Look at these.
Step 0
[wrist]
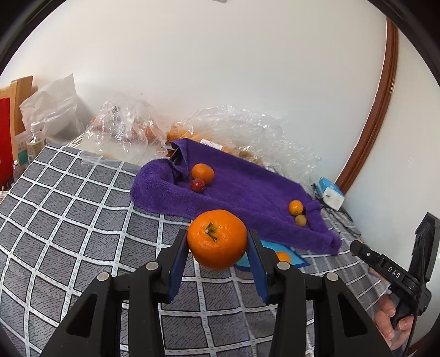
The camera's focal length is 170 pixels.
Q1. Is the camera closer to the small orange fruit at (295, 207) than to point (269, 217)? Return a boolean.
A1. False

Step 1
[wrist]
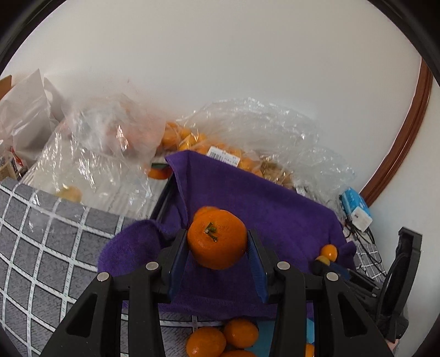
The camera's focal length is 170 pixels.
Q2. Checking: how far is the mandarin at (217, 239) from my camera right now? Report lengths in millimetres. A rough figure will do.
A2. 95 millimetres.

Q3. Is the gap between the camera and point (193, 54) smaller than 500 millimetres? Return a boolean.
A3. True

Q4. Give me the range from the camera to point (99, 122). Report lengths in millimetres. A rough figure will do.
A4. 178 millimetres.

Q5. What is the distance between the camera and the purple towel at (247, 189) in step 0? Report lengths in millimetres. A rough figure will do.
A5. 349 millimetres.

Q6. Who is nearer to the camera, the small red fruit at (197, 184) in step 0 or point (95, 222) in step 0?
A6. Point (95, 222) in step 0.

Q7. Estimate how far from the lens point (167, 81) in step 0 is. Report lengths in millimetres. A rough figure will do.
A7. 400 millimetres.

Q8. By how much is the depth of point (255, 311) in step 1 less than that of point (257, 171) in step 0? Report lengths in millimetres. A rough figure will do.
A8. 290 millimetres.

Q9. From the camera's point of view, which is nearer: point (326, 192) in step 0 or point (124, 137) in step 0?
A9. Point (124, 137) in step 0.

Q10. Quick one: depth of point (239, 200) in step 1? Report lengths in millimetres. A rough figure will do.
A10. 263 millimetres.

